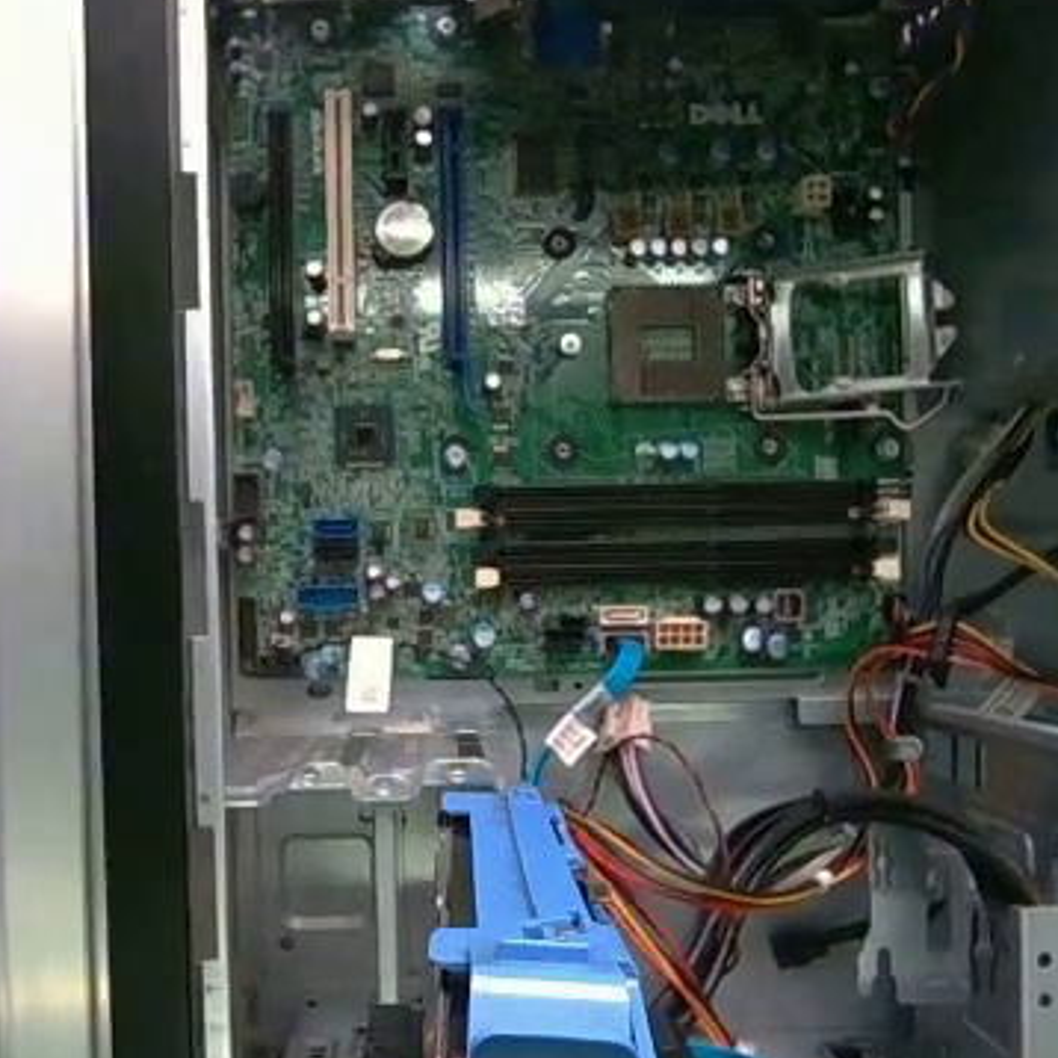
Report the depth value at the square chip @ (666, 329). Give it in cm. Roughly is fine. 42 cm.
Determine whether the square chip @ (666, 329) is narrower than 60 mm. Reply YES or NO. YES.
